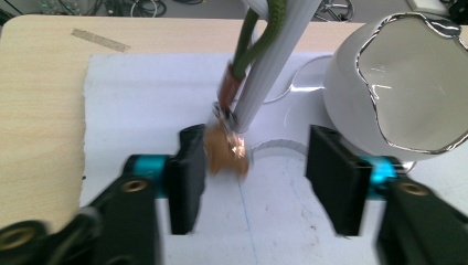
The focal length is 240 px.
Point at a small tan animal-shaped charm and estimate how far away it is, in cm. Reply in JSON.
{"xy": [224, 147], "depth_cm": 21.8}
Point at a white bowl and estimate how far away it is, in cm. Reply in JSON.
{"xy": [395, 93], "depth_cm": 26.2}
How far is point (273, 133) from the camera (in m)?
0.241
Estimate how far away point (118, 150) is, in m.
0.216
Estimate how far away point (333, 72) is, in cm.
21.7
